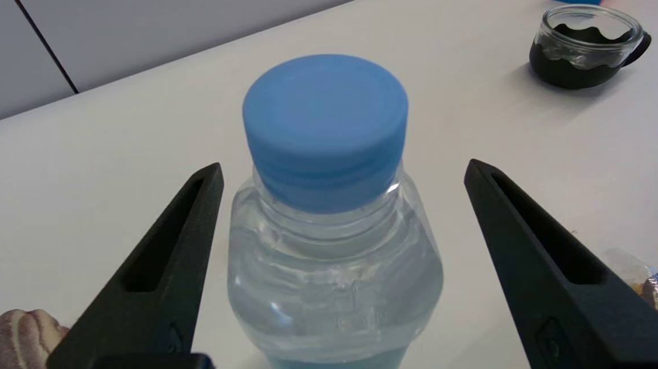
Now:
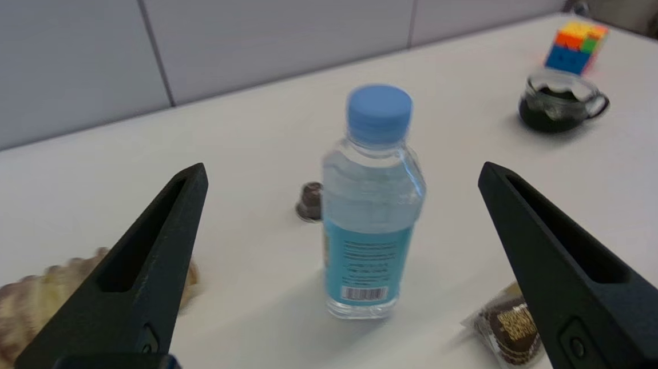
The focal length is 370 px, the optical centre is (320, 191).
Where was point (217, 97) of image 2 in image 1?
[134, 77]
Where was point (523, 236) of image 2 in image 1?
on the gripper
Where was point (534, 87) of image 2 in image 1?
[551, 26]
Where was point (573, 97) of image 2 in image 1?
[600, 37]
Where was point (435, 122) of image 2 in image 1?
[421, 86]
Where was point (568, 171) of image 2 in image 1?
[604, 139]
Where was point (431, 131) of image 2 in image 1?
[418, 99]
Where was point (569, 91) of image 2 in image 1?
[593, 28]
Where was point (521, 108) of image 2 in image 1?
[534, 58]
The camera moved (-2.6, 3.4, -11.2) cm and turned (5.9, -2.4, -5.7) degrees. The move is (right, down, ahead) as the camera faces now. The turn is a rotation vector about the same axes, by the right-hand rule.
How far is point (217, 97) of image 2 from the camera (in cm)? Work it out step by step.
Match in image 1: (134, 77)
Lens distortion: small
With the camera's turn undone = (134, 77) rotated by (-5.9, 2.4, 5.7) degrees = (168, 103)
Shift in x = 168 − 217 = -49 px
Pixels from centre = 168 − 320 = -152 px
Depth = (focal length × move right − pixels from centre × move ahead) ÷ shift = (370 × (-2.6) − (-152) × (-11.2)) ÷ (-49) = (-962 − 1702.4) ÷ (-49) = -2664.4 ÷ (-49) = 54.4 cm
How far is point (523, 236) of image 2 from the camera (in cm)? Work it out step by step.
Match in image 1: it moves with the camera, so can't triangulate
Depth ≈ 9.8 cm
